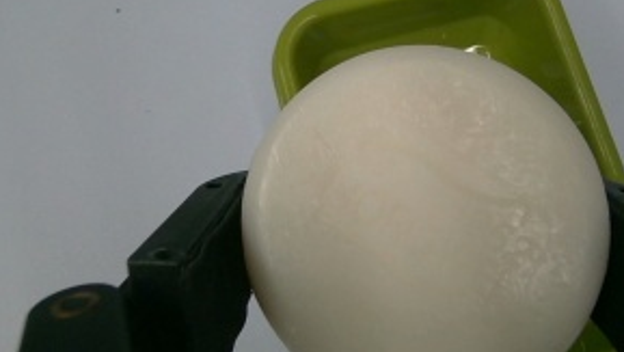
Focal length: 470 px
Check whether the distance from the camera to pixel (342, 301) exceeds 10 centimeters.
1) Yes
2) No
2) No
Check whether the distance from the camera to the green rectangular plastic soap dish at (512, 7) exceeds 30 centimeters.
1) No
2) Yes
1) No
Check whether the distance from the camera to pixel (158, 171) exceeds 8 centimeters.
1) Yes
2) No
1) Yes
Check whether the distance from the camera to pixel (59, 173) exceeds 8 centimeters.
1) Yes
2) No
1) Yes
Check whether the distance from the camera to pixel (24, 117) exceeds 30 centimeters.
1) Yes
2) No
2) No
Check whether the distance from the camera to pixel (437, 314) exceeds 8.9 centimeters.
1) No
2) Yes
1) No
